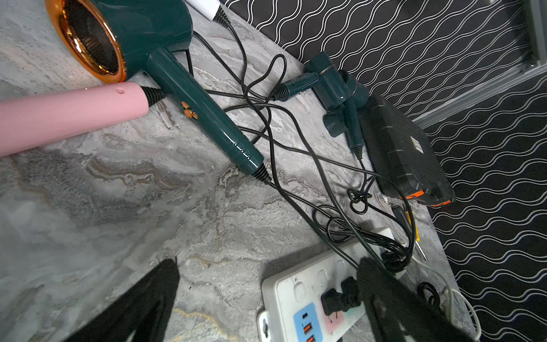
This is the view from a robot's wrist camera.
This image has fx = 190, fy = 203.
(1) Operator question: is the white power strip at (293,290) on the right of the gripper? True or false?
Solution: True.
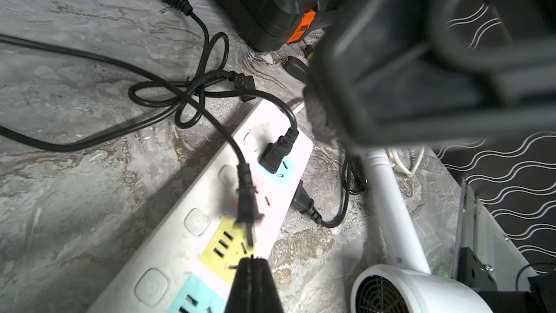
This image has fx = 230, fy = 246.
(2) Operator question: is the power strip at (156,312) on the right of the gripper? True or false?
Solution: False.
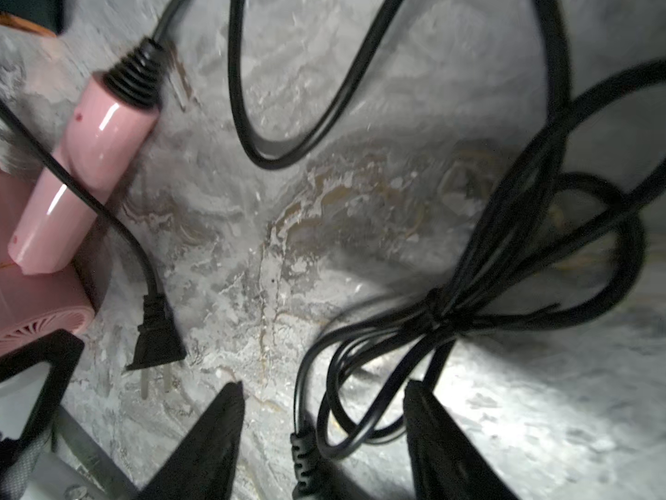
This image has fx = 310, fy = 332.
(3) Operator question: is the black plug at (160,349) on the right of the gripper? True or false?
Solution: False.
